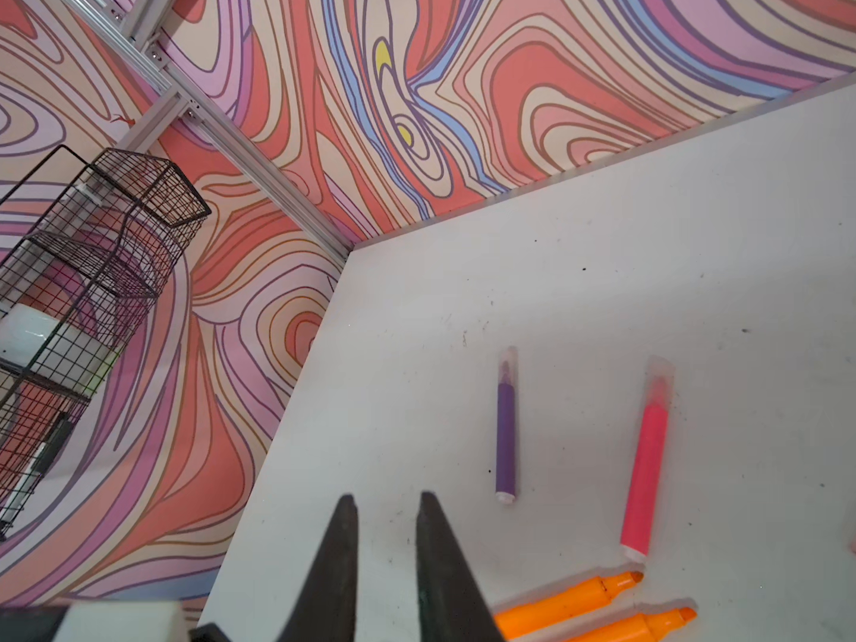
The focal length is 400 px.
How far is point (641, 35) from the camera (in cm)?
40.1
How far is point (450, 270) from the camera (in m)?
0.553
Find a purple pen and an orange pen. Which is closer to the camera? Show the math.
Purple pen: pixel (506, 392), depth ~ 38.0 cm
Orange pen: pixel (592, 592), depth ~ 25.7 cm
Compare the depths: 25.7 < 38.0
Answer: orange pen
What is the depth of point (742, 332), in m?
0.293
